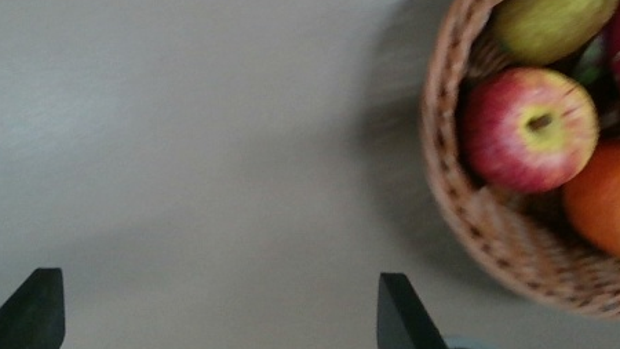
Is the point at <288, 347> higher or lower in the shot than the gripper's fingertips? lower
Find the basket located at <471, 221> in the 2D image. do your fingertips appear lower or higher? lower
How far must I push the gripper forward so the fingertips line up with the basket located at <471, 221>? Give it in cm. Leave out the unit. 13.0
